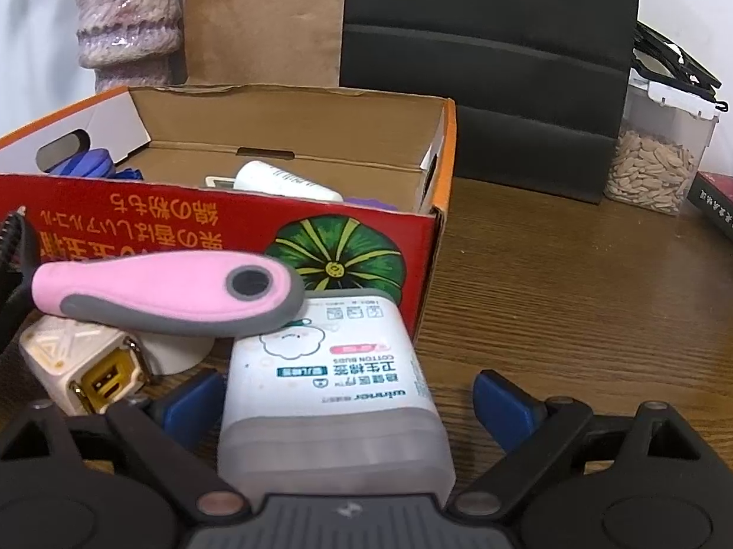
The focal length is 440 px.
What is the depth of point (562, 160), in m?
0.345
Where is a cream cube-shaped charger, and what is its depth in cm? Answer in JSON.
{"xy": [89, 365], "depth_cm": 13.8}
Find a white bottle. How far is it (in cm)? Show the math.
Location: (328, 400)
Opposite edges: (226, 399), (431, 396)
Apparent size = √((431 − 226)² + (399 − 396)²) = 205 px
Real size ≈ 5.9 cm
Depth = focal length × real size ÷ apparent size = 440 × 5.9 ÷ 205 = 12.7 cm
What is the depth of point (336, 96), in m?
0.353
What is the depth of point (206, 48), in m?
0.430
